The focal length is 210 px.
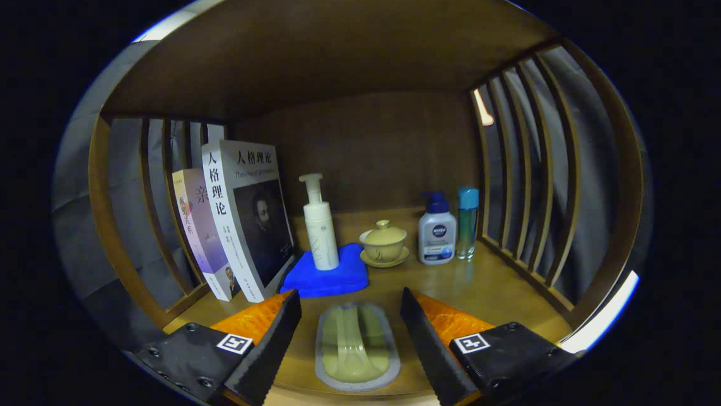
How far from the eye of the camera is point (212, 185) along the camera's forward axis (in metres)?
0.21

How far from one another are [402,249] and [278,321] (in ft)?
0.88

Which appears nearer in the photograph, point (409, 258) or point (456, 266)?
point (456, 266)

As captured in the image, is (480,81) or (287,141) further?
(287,141)

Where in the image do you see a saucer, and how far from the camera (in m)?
(385,264), 0.323 m

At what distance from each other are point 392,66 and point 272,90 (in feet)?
0.64

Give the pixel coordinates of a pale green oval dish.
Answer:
(357, 346)

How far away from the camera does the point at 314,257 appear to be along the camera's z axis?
326 millimetres

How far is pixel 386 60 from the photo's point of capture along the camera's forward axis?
22.0 cm

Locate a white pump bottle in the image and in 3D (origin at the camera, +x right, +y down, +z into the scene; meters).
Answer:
[320,226], at (-0.062, 0.041, 0.313)

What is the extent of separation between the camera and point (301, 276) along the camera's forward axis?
0.938 feet

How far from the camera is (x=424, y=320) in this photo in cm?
9.3

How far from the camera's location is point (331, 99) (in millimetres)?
367

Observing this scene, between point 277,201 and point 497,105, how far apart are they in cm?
42.2

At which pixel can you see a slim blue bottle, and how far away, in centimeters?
[467, 221], 30.3 centimeters

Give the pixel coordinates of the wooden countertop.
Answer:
(489, 292)

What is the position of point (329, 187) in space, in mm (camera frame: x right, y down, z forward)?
(-61, -36, 402)

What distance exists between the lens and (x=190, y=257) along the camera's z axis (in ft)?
0.80

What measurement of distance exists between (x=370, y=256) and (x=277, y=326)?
0.833 feet

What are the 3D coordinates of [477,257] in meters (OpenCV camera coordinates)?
(0.211, 0.110, 0.316)

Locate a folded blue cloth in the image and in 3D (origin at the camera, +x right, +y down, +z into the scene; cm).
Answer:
(327, 274), at (-5.0, 12.3, 28.8)

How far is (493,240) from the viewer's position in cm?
33.5
